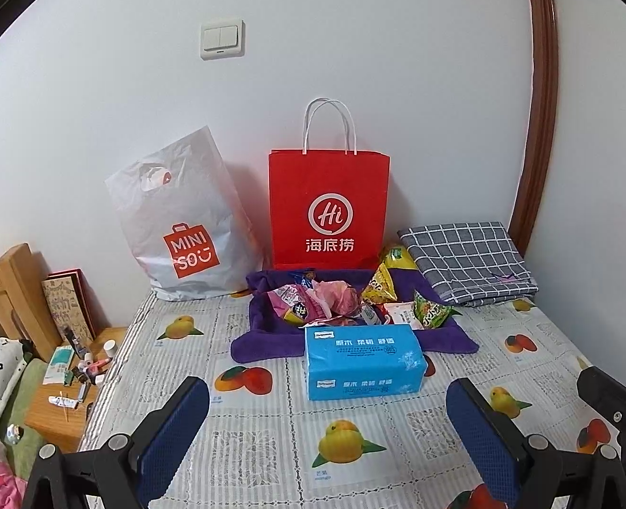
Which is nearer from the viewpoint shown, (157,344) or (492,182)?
(157,344)

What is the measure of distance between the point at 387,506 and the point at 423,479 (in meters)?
0.053

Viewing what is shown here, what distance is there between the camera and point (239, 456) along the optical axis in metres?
0.263

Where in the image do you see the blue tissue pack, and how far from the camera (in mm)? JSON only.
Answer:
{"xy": [363, 369], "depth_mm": 329}

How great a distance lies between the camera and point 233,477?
0.775 ft

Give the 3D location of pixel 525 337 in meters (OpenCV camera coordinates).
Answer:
(0.416, 0.148, 0.443)

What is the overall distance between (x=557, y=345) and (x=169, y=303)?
792 mm

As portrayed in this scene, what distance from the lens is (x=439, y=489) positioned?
0.707 ft

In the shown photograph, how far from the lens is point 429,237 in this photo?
66.1 centimetres

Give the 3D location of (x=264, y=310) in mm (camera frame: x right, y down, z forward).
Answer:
(-80, 93, 476)

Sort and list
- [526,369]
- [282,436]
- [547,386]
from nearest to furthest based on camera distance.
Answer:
[282,436]
[547,386]
[526,369]

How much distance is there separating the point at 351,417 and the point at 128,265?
2.141 feet

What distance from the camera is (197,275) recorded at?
0.525 metres

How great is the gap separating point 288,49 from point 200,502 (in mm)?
734

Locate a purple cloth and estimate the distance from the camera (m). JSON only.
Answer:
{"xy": [262, 342], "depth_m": 0.405}

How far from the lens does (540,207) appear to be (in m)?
0.640

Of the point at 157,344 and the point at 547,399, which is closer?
the point at 547,399

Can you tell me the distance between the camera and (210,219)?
0.487m

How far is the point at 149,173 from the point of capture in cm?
41.8
